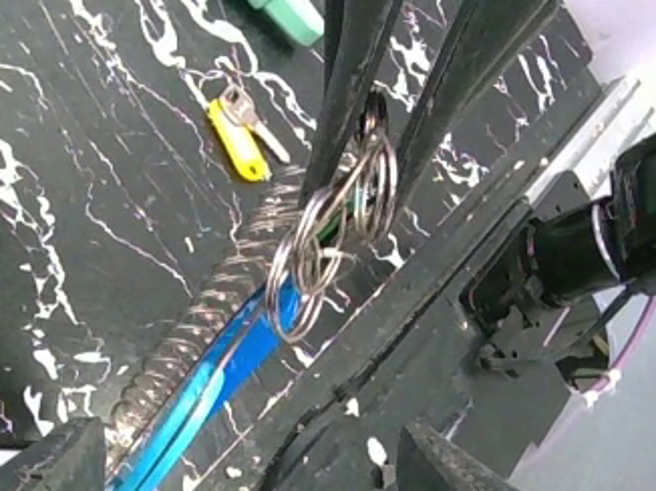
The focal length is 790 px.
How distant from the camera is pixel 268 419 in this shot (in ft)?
1.31

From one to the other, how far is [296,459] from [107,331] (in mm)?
124

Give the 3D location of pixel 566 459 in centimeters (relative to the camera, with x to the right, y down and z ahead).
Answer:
(16.6, 15.0, 55.2)

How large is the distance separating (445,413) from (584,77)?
408 millimetres

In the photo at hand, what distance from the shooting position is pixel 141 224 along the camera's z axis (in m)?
0.38

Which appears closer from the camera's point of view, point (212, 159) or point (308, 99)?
point (212, 159)

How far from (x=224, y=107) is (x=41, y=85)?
10.2cm

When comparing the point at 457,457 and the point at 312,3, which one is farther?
the point at 312,3

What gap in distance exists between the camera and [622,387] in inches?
24.81

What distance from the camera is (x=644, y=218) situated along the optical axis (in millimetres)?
494

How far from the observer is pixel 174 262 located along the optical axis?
0.39 metres

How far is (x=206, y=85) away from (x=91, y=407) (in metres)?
0.19

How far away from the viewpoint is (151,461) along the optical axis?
0.491ft

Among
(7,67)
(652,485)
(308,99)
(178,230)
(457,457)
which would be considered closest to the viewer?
(457,457)

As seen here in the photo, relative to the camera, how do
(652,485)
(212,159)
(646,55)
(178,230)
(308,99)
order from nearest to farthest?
(178,230)
(212,159)
(308,99)
(652,485)
(646,55)

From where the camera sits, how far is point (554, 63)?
2.333 ft

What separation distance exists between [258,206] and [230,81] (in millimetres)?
73

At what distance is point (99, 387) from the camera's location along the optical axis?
33.9 centimetres

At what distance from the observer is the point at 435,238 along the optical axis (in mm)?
533

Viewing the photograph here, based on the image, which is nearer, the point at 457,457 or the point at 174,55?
the point at 457,457

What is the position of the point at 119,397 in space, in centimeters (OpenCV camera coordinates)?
(-9.3, 6.8, 34.3)

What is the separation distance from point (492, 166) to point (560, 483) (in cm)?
23.3

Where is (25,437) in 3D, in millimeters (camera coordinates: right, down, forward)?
(-125, 79, 309)
